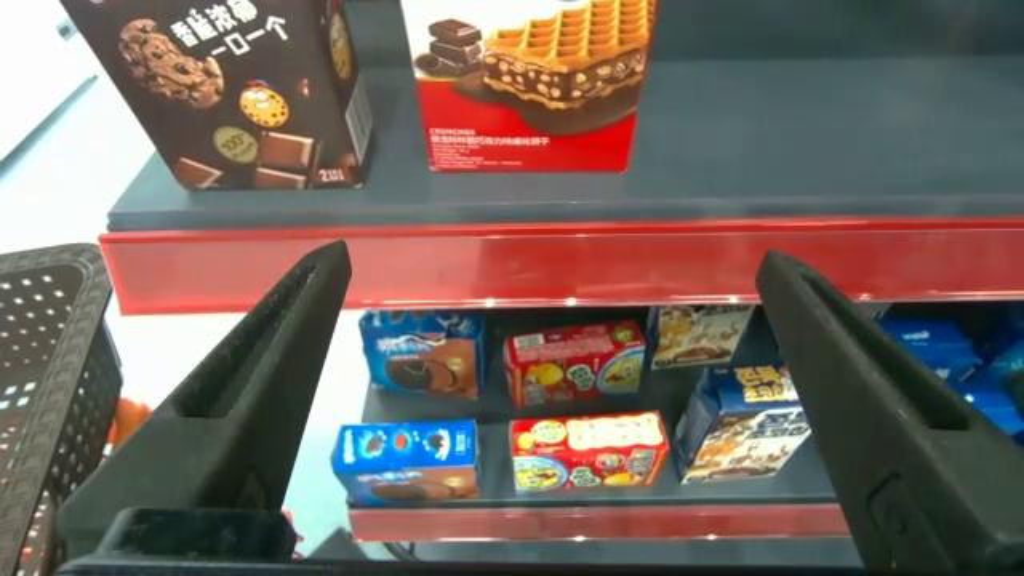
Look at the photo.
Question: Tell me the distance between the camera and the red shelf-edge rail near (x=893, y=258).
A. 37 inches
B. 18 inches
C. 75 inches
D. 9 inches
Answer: D

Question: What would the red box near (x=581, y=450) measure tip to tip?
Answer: 6 inches

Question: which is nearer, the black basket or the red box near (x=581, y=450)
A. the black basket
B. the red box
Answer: A

